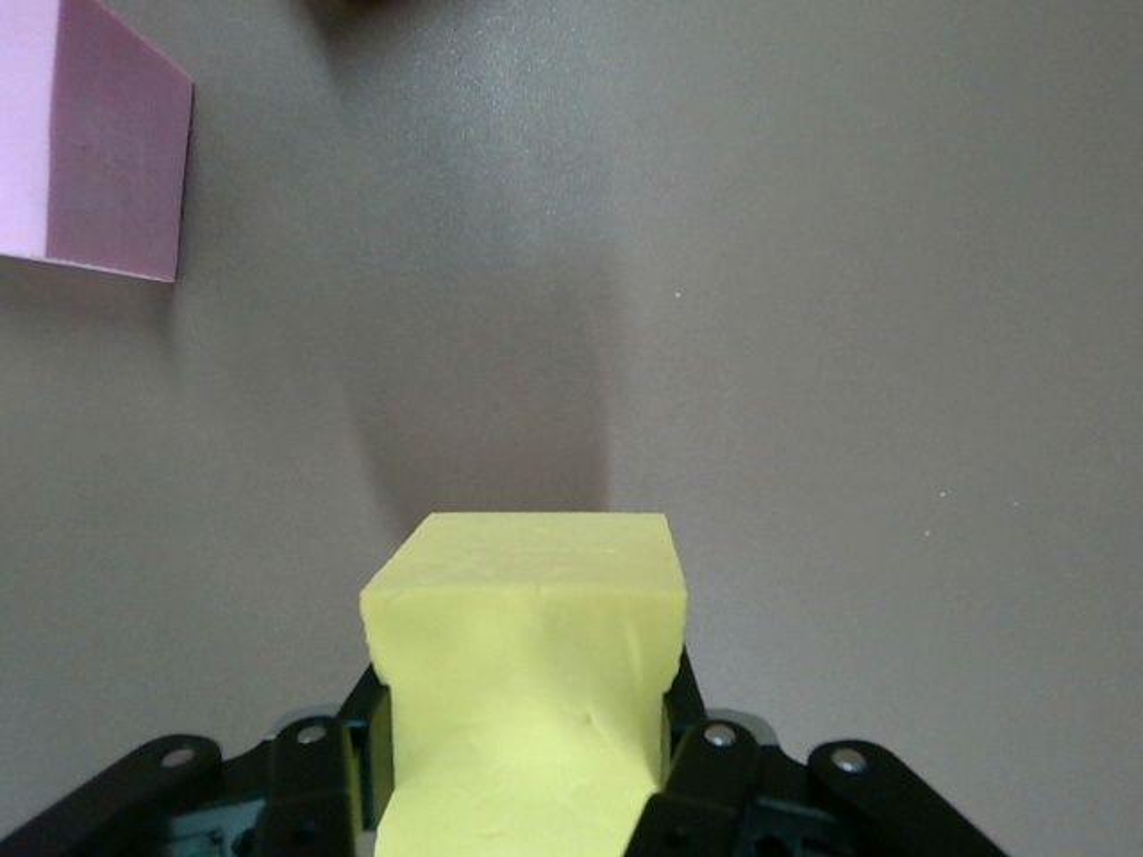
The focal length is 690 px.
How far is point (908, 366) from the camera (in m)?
0.237
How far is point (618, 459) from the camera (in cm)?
23.4
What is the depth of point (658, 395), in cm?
23.2
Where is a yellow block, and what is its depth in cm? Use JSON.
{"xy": [525, 632], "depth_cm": 13.0}
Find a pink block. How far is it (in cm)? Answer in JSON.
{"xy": [93, 102], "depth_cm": 16.3}
